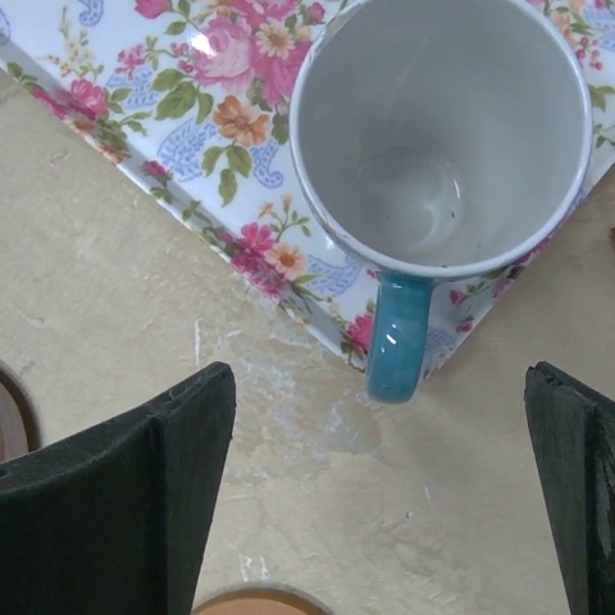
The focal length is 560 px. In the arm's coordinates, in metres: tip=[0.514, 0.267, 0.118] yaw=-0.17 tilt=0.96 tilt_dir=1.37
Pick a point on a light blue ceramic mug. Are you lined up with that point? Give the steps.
Light blue ceramic mug: pixel (437, 141)
Where the gripper would land if lowered vertically: (377, 371)
Offset right in the image ≈ 0.027 m
Offset up in the image ≈ 0.091 m
Image right, in the arm's axes = (cos(yaw), sin(yaw)) = (cos(-0.17), sin(-0.17)) = (0.986, -0.169)
Image up, in the arm's axes = (-sin(yaw), cos(yaw)) = (0.169, 0.986)
Move = offset right × image right + offset up × image up = 0.027 × (0.986, -0.169) + 0.091 × (0.169, 0.986) = (0.042, 0.085) m
Target = tip + move = (0.514, 0.267) + (0.042, 0.085) = (0.556, 0.352) m
Length of the move = √(0.042² + 0.085²) = 0.095 m
Lined up (within 0.02 m)? 0.095 ≥ 0.02, so no
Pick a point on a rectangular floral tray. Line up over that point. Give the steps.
Rectangular floral tray: pixel (204, 77)
Where the gripper would land if lowered vertically: (377, 371)
Offset right in the image ≈ -0.074 m
Offset up in the image ≈ 0.126 m
Image right, in the arm's axes = (cos(yaw), sin(yaw)) = (cos(-0.17), sin(-0.17)) = (0.986, -0.169)
Image up, in the arm's axes = (-sin(yaw), cos(yaw)) = (0.169, 0.986)
Move = offset right × image right + offset up × image up = -0.074 × (0.986, -0.169) + 0.126 × (0.169, 0.986) = (-0.052, 0.137) m
Target = tip + move = (0.514, 0.267) + (-0.052, 0.137) = (0.462, 0.404) m
Length of the move = √((-0.052)² + 0.137²) = 0.147 m
Lined up before the move (within 0.02 m)? 0.147 ≥ 0.02, so no
